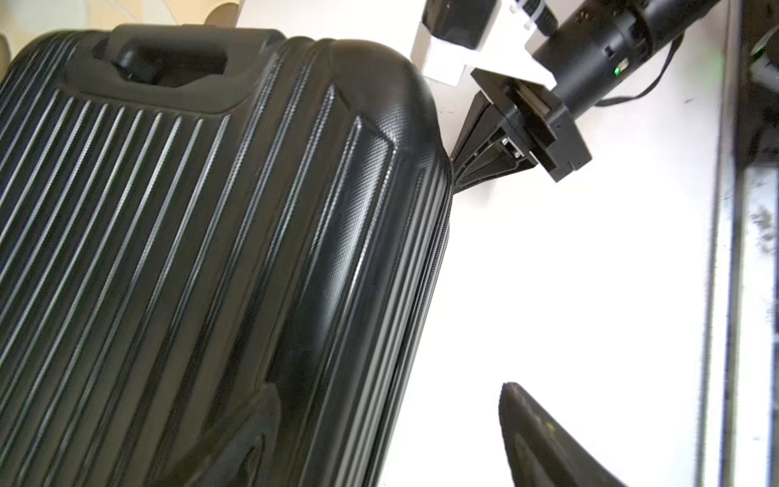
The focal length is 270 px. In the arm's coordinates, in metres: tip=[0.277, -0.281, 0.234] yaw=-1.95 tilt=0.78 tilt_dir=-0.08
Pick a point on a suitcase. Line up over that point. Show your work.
Suitcase: pixel (225, 173)
Going straight down, the gripper lands at: (444, 345)
Offset right in the image ≈ -0.093 m
Offset up in the image ≈ 0.096 m
Image right, in the arm's axes = (cos(yaw), sin(yaw)) = (cos(-1.95), sin(-1.95)) = (-0.370, -0.929)
Image up, in the arm's axes = (-sin(yaw), cos(yaw)) = (0.929, -0.370)
Move = offset right × image right + offset up × image up = -0.093 × (-0.370, -0.929) + 0.096 × (0.929, -0.370) = (0.124, 0.051) m
Target = tip + move = (0.277, -0.281) + (0.124, 0.051) = (0.401, -0.230) m
Length of the move = √(0.124² + 0.051²) = 0.134 m
Lined up before moving (within 0.02 m)? 0.134 ≥ 0.02, so no
